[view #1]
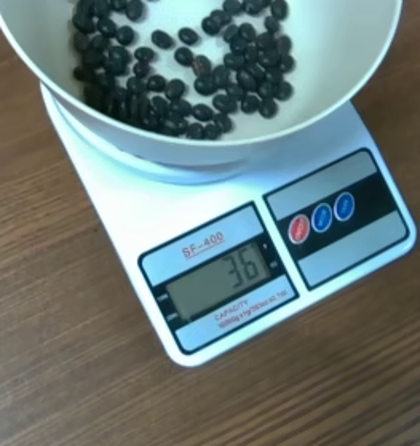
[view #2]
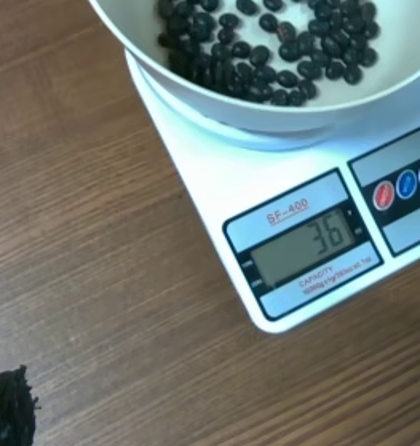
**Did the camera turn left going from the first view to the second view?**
yes

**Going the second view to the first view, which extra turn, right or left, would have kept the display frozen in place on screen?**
left

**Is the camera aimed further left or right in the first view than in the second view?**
right

